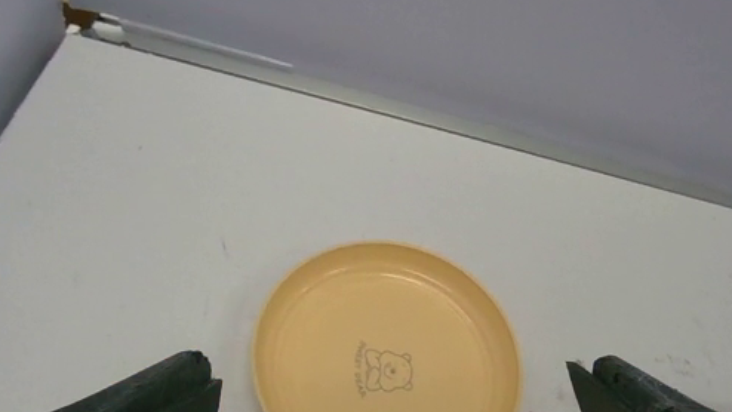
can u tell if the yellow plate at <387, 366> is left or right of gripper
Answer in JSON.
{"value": "left"}

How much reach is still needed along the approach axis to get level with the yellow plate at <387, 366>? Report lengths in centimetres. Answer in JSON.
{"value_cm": 18.3}

